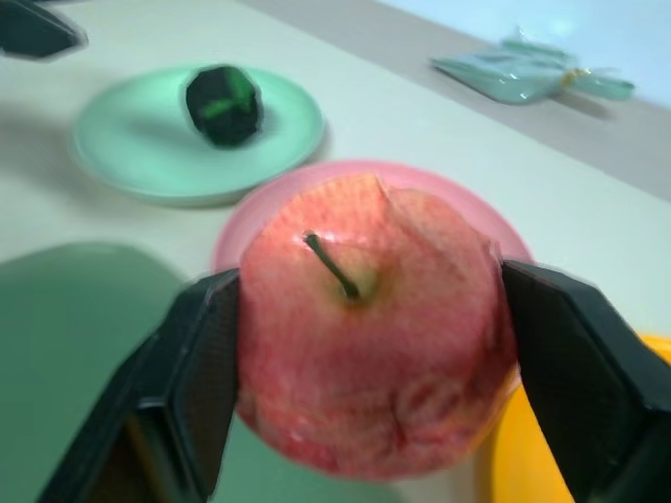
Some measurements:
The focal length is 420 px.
Is the red apple skinnier than 10 centimeters?
yes

Up or down: where is the pink plate at [268, 196] in the image relative to the red apple?
up

Someone wants to drag the pink plate at [268, 196] to the red apple. Do they drag it right or left in the picture?
right

What depth direction, closer to the camera or farther from it, takes the red apple to the pink plate at [268, 196]?
farther

